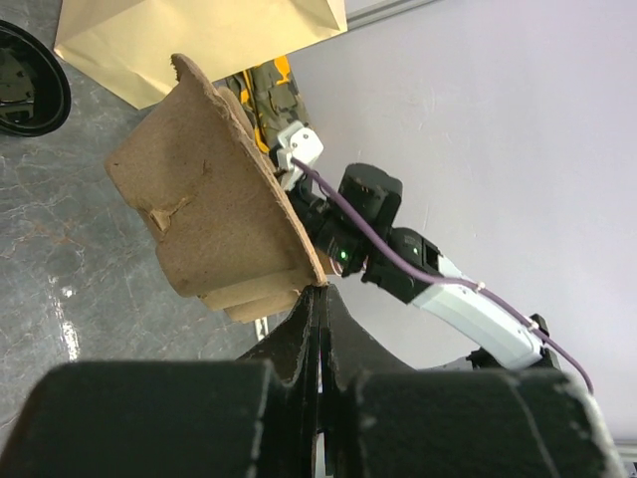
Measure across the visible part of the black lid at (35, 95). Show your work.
Actual size ≈ 8.4 cm
Edges: (35, 38), (35, 135)
Apparent size = 135 − 38 = 97 px
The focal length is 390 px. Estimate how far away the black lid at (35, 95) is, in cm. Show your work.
Depth = focal length × actual size / apparent size = 390 × 8.4 / 97 = 33.8 cm
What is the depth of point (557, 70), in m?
0.781
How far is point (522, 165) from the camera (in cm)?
82.5
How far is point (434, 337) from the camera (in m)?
0.932
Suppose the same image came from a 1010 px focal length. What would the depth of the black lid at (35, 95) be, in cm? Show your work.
Depth = focal length × actual size / apparent size = 1010 × 8.4 / 97 = 87.5 cm
